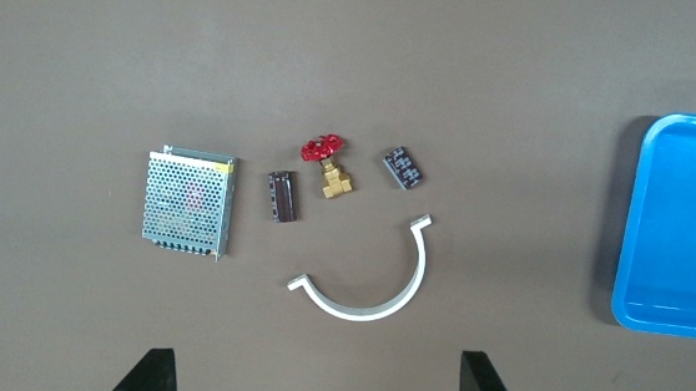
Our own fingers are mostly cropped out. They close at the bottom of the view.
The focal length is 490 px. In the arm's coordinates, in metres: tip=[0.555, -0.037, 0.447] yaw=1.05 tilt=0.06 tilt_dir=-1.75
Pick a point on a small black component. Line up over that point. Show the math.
Small black component: at (282, 194)
Going straight down, the gripper lands at: (361, 204)
Offset right in the image ≈ -0.097 m
Offset up in the image ≈ 0.016 m
Image right, in the arm's axes = (cos(yaw), sin(yaw)) = (cos(1.05), sin(1.05)) = (0.498, 0.867)
Image up, in the arm's axes = (-sin(yaw), cos(yaw)) = (-0.867, 0.498)
Move = offset right * image right + offset up * image up = -0.097 * (0.498, 0.867) + 0.016 * (-0.867, 0.498) = (-0.062, -0.076) m
Target = tip + move = (0.555, -0.037) + (-0.062, -0.076) = (0.493, -0.113) m
Distance to move = sqrt((-0.062)^2 + (-0.076)^2) = 0.098 m
Already lined up (within 0.02 m)? 0.098 >= 0.02, so no
